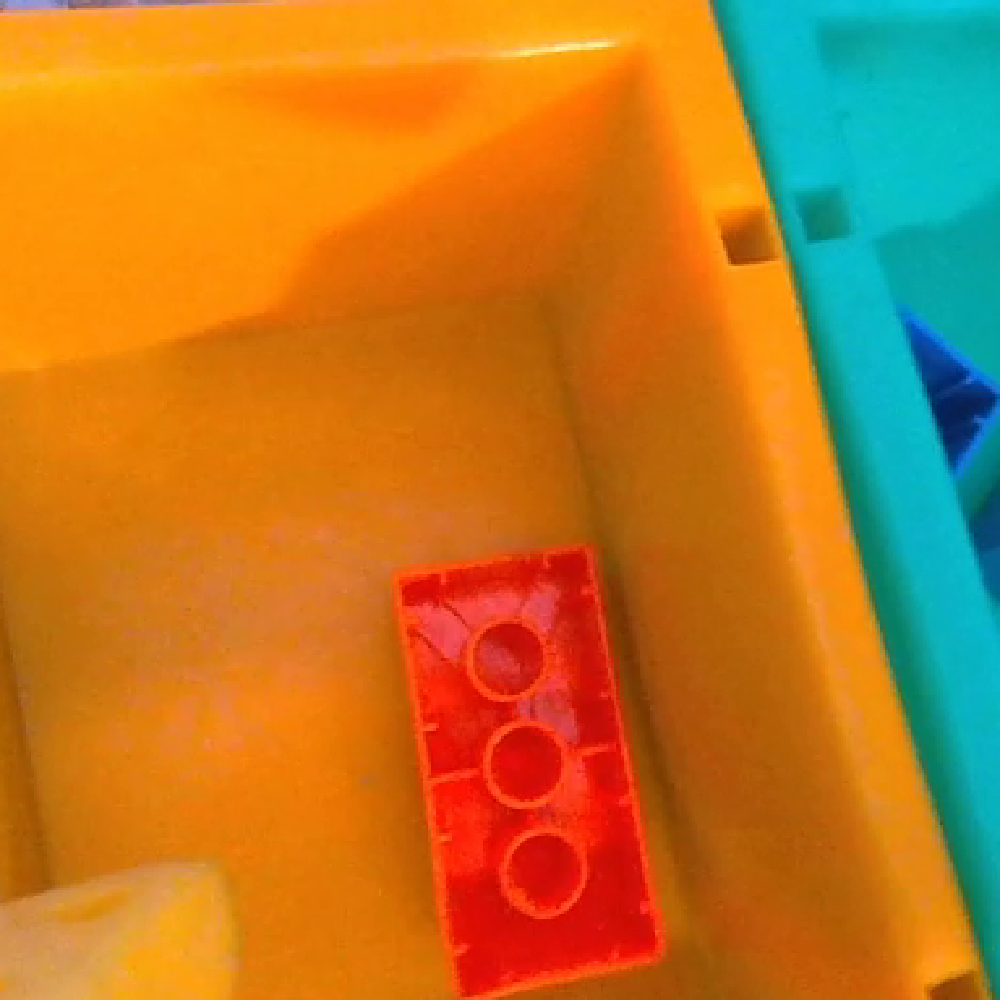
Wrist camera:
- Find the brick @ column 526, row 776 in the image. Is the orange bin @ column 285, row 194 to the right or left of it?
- Left
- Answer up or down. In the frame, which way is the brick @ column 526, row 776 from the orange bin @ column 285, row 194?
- Down
